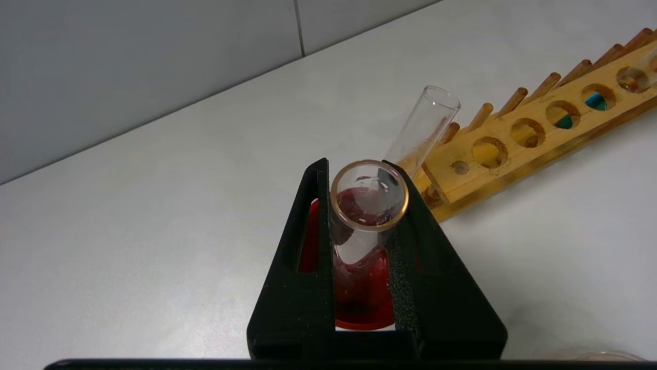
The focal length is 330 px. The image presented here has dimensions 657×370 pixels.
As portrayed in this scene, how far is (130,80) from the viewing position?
28.1 cm

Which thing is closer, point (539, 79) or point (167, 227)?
point (167, 227)

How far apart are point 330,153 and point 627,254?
25.4cm

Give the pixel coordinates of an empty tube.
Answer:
(369, 197)

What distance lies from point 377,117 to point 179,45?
0.18 m

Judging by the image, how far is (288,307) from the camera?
7.2 centimetres

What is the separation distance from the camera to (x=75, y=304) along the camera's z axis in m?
0.27

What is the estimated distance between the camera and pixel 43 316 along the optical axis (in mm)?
269

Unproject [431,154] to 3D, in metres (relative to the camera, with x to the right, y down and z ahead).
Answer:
(0.067, -0.017, 0.207)

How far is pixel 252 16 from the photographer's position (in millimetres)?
281

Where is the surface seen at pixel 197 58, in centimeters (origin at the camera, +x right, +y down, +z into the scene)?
(-11.4, -11.0, 29.3)

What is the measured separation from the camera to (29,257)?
0.29 metres

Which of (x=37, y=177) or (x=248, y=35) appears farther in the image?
(x=37, y=177)

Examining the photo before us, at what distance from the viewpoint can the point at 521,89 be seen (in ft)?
0.77

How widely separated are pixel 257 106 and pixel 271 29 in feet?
0.24

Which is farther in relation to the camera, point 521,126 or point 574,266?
point 574,266

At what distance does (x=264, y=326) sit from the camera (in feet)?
0.22

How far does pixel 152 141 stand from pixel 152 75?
66mm
